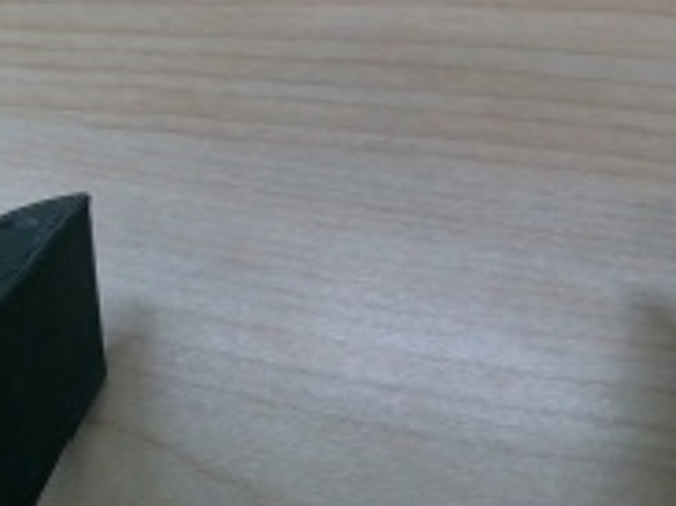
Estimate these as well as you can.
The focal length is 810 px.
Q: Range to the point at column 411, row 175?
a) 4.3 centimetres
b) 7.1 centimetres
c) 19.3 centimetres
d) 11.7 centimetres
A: d
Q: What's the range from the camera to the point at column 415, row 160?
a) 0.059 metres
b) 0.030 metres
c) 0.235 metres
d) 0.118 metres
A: d
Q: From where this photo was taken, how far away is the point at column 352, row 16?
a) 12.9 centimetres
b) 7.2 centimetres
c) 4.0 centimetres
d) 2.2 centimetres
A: a
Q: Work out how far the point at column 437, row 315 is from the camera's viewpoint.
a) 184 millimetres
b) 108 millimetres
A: b
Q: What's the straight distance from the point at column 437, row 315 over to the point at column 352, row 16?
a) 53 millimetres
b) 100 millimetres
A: a
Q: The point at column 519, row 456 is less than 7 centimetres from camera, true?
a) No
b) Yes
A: a
